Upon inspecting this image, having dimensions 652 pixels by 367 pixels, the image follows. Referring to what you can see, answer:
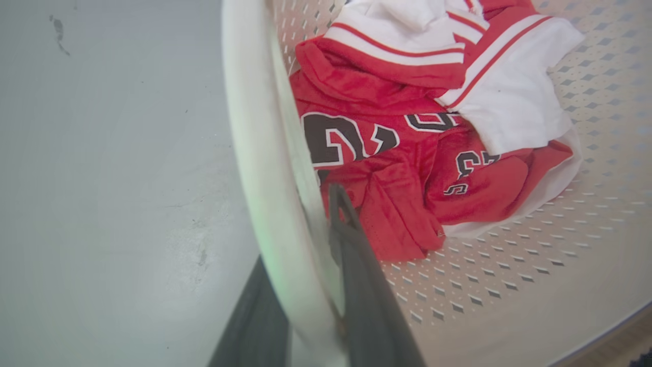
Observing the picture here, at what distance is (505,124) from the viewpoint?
0.206m

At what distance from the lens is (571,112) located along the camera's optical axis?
23.2 centimetres

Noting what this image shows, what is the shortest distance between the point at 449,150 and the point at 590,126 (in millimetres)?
141

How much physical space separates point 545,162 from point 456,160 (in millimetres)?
94

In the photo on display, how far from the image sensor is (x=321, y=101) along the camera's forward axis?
211mm

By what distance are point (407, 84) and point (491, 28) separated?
0.085 m

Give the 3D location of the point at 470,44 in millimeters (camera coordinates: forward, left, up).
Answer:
(204, -120, 108)

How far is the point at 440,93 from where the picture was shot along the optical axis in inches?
8.03

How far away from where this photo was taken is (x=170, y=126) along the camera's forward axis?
21.5cm

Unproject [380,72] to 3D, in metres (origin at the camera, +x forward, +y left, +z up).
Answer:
(0.202, -0.044, 0.083)

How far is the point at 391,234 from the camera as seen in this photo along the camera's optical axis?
20.3 cm

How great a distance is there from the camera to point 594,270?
152 millimetres

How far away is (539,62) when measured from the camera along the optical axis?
8.72 inches

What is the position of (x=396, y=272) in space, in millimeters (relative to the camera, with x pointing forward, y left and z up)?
(188, -53, -73)

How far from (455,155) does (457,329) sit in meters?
0.133

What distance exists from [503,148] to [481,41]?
9.2 cm

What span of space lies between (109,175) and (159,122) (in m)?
0.062

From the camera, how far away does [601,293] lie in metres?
0.133
